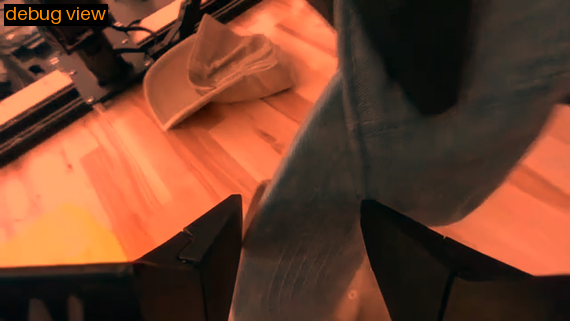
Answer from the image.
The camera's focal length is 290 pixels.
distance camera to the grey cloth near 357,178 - 10 cm
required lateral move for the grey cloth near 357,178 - right
